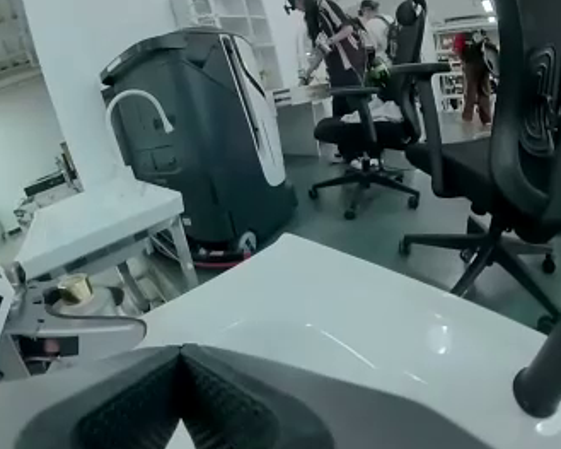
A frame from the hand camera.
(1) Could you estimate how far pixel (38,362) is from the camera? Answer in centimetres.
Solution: 13.0 cm
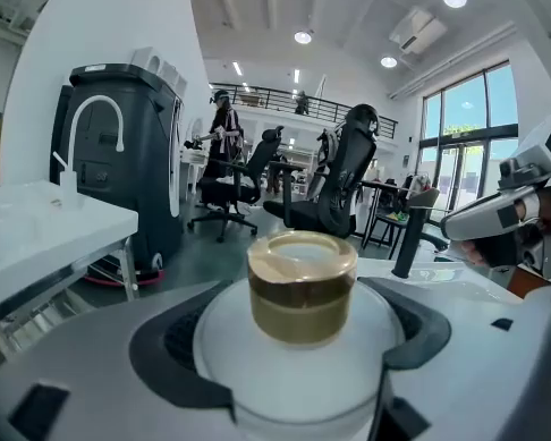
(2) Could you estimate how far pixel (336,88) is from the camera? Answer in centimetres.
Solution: 462.3 cm
